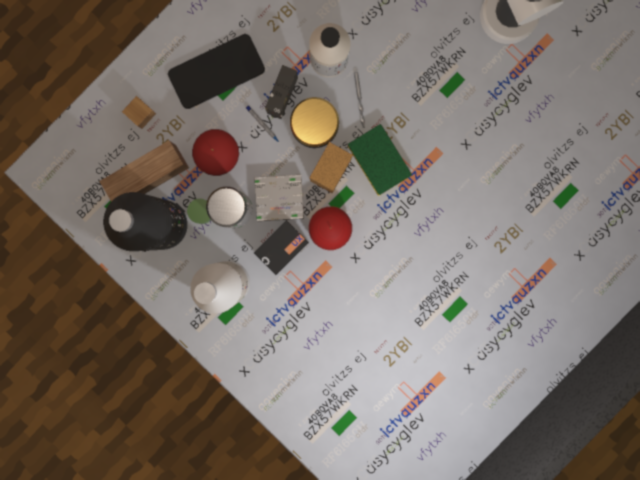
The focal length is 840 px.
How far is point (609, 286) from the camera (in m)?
1.466
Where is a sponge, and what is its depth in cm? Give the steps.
Location: (379, 159)
Edges: (364, 134), (395, 185)
Size in the image = sqrt((395 - 364)^2 + (185 - 134)^2) = 60 px
Actual size: about 10.3 cm
Distance = focal length * actual size / size in the image = 840 * 10.3 / 60 = 144.2 cm
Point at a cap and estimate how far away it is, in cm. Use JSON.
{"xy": [198, 211], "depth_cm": 143.5}
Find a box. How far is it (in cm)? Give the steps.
Location: (330, 167)
Edges: (320, 186), (341, 149)
Size in the image = sqrt((341 - 320)^2 + (186 - 149)^2) = 43 px
Actual size: about 7.1 cm
Distance = focal length * actual size / size in the image = 840 * 7.1 / 43 = 138.7 cm
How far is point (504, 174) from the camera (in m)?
1.466
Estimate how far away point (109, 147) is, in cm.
146.6
